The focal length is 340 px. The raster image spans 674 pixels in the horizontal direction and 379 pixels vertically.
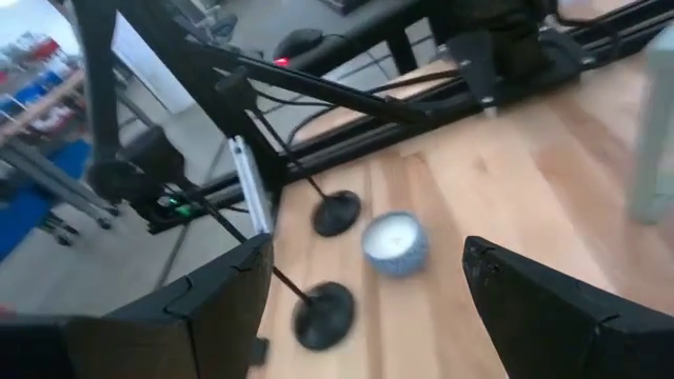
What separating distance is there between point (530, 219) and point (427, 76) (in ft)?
1.056

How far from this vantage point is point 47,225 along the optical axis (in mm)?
2676

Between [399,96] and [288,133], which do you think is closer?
[399,96]

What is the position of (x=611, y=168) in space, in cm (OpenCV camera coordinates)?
(24.8, -2.0, 30.7)

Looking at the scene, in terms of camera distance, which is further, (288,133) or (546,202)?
(288,133)

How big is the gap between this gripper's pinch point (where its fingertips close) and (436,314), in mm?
216

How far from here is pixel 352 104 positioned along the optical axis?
442 millimetres

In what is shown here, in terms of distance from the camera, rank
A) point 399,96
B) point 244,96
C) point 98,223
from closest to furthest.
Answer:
point 244,96, point 399,96, point 98,223

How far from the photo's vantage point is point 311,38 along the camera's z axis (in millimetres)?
703

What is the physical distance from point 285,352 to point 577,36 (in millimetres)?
501

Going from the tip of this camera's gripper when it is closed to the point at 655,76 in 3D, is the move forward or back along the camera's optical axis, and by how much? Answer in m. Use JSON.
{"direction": "forward", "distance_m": 0.073}

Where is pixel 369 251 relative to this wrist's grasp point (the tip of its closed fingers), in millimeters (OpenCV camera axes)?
(19, 39, 217)

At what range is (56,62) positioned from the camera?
296.2 cm

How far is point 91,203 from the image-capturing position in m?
2.662

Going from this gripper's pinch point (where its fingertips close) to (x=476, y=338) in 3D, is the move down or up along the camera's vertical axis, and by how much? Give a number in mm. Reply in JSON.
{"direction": "down", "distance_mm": 96}

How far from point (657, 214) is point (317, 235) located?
1.060ft

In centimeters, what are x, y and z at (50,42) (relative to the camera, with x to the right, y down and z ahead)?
(-253.6, -130.3, 298.2)

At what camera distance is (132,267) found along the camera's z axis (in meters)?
2.157

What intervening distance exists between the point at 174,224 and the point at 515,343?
0.623m

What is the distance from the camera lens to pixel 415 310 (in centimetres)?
30.3

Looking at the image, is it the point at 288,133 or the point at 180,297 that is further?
the point at 288,133

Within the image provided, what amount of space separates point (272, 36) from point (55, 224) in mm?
2843

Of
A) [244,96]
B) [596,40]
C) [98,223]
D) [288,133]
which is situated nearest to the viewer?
[244,96]

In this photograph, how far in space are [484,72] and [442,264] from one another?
0.271m

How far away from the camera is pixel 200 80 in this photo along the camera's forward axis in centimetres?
41.5

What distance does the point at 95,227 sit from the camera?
9.666 ft

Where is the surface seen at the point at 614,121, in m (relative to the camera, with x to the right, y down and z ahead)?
(0.276, -0.069, 0.339)
